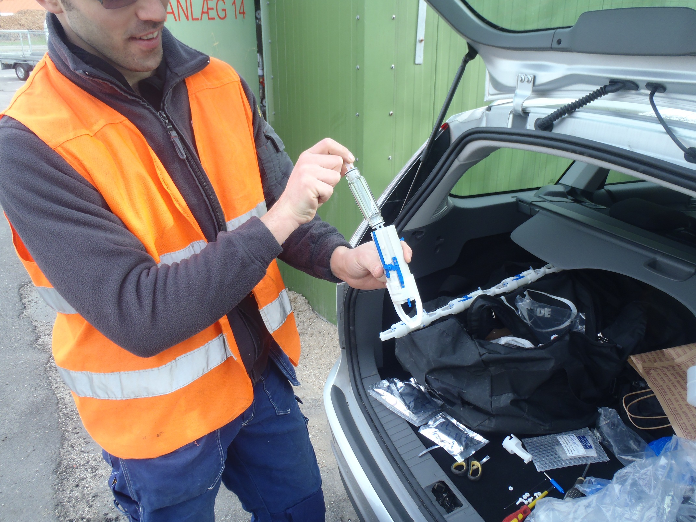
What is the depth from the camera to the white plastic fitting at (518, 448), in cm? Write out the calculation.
Opposite edges: (505, 437), (530, 460)
Actual size across the line of sight ≈ 8.9 cm
Apparent size = √((530 - 505)² + (460 - 437)²) = 34 px
Focal length ≈ 560 px
Distance = focal length × actual size / apparent size = 560 × 8.9 / 34 = 146.6 cm
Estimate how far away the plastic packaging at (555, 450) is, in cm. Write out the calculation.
Opposite edges: (522, 439), (609, 459)
Actual size across the line of sight ≈ 23.6 cm
Apparent size = √((609 - 522)² + (459 - 439)²) = 89 px
Distance = focal length × actual size / apparent size = 560 × 23.6 / 89 = 148.5 cm
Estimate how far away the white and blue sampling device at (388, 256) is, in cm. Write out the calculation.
Opposite edges: (356, 167), (417, 327)
Actual size across the line of sight ≈ 28.7 cm
Apparent size = √((417 - 356)² + (327 - 167)²) = 171 px
Distance = focal length × actual size / apparent size = 560 × 28.7 / 171 = 94.0 cm
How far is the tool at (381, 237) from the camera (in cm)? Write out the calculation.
Opposite edges: (357, 168), (417, 327)
Actual size across the line of sight ≈ 28.7 cm
Apparent size = √((417 - 357)² + (327 - 168)²) = 170 px
Distance = focal length × actual size / apparent size = 560 × 28.7 / 170 = 94.5 cm
